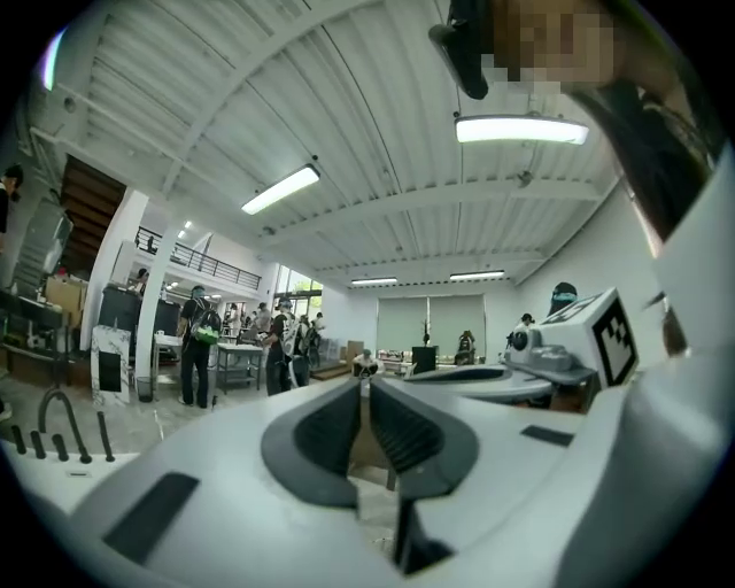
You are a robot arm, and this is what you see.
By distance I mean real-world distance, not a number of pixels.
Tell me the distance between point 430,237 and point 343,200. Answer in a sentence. That's roughly 155 centimeters.
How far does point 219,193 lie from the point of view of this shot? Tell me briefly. 176 centimeters, roughly.
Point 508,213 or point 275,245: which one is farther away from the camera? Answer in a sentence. Point 275,245 is further.
